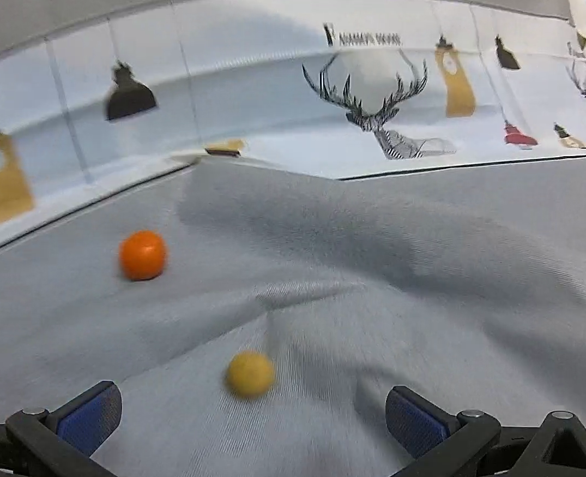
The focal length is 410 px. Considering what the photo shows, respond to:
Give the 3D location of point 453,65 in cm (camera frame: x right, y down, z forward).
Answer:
(24.4, -26.6, 54.6)

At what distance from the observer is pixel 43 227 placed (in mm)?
324

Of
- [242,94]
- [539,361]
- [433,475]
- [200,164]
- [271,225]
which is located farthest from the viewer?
[242,94]

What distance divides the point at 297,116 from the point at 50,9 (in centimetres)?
31.7

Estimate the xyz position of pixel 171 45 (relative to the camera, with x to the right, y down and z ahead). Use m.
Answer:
(-0.125, -0.213, 0.395)

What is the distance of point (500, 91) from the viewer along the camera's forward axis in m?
0.588

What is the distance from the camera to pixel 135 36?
0.377 meters

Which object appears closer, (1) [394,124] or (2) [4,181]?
(2) [4,181]

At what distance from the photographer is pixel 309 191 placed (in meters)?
0.319

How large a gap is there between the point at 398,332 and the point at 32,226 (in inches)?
12.52

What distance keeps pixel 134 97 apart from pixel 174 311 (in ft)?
0.873

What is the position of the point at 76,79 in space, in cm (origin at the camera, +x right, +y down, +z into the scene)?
(-22.4, -17.7, 36.9)

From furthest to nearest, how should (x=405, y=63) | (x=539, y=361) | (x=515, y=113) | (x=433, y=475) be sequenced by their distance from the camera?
1. (x=515, y=113)
2. (x=405, y=63)
3. (x=539, y=361)
4. (x=433, y=475)

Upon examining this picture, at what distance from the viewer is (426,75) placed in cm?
52.1

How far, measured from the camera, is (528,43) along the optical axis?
61.9 cm

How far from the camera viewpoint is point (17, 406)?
0.190 m

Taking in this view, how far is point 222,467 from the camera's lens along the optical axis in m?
0.174

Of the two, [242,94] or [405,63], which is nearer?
[242,94]

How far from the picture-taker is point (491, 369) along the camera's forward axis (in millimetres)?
213

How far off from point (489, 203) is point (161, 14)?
0.404 m

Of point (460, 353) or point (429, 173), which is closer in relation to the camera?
point (460, 353)

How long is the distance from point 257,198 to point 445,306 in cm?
16.8

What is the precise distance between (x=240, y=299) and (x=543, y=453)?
22.0cm
